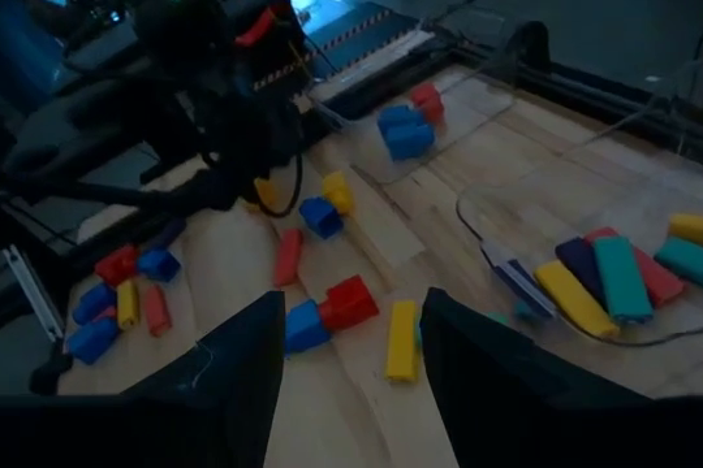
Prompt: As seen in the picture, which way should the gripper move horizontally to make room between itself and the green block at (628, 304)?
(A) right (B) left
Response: (B) left

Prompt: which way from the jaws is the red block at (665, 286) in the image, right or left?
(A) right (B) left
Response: (A) right

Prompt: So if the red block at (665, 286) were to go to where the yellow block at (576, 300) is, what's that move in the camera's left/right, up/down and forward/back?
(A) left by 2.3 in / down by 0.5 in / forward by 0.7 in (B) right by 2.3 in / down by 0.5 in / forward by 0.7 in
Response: (A) left by 2.3 in / down by 0.5 in / forward by 0.7 in

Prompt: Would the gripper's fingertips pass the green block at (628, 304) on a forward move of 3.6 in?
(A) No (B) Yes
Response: (A) No

